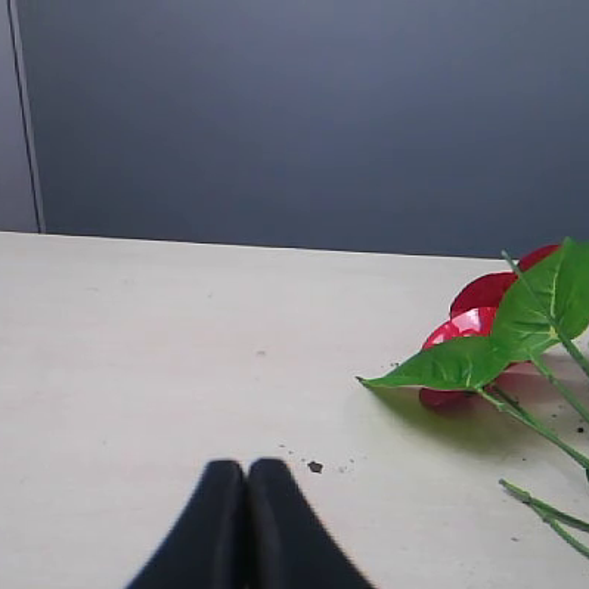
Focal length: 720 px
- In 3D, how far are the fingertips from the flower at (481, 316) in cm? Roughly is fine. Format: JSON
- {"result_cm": 39}
